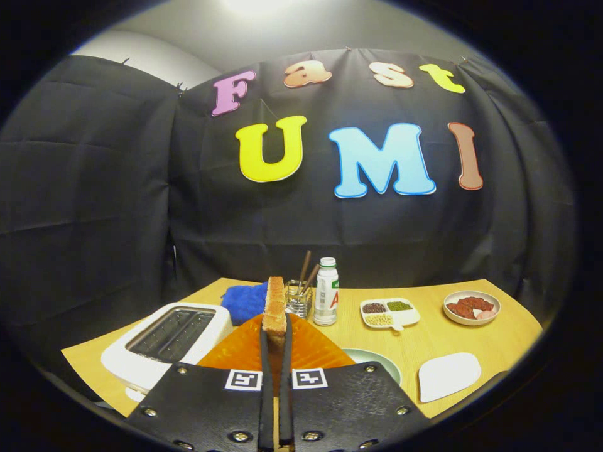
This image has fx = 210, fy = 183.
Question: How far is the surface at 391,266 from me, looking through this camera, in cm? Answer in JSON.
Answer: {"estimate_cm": 67.3}

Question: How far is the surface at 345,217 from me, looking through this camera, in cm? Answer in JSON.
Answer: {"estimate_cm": 70.5}

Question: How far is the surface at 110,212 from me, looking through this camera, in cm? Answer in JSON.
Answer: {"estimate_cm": 60.6}

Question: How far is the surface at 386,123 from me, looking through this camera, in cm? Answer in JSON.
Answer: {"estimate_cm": 63.1}

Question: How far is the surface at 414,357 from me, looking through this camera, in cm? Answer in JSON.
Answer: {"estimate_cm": 29.0}

